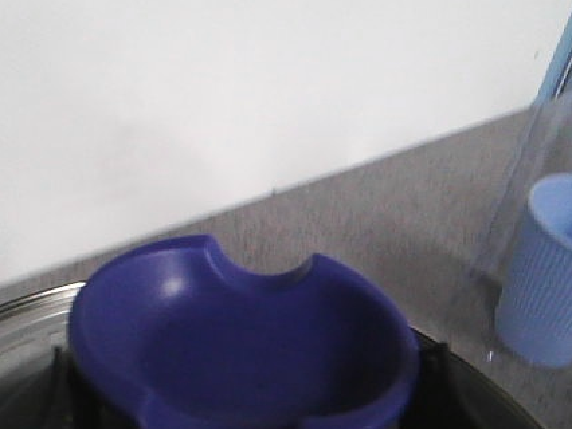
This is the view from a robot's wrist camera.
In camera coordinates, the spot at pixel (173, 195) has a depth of 48 centimetres.
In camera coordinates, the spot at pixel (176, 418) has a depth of 10 centimetres.
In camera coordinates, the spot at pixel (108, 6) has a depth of 36 centimetres.
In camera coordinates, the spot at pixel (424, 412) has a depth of 11 centimetres.
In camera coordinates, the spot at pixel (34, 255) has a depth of 43 centimetres.
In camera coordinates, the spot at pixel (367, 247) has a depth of 52 centimetres.
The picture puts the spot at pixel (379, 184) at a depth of 58 centimetres.
